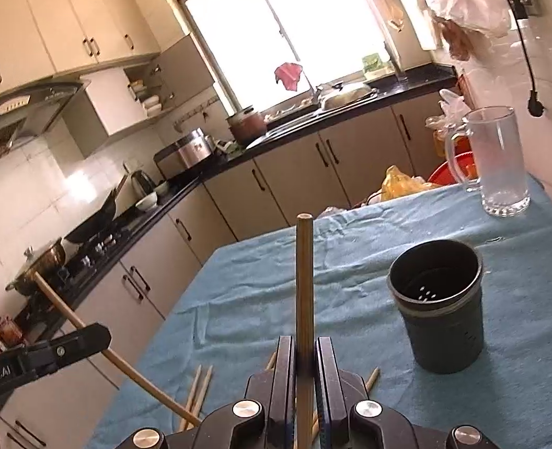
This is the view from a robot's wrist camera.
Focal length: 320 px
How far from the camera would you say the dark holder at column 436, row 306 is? Roughly 20.4 cm
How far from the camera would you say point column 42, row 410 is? Roughly 68.4 cm
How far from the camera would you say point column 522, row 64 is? Roughly 46.7 cm
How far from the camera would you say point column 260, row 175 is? Roughly 166.6 cm
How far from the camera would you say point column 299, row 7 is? Roughly 169.7 cm
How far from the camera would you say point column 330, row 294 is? Roughly 42.4 cm
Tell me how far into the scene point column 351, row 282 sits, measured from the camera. Roughly 42.6 cm
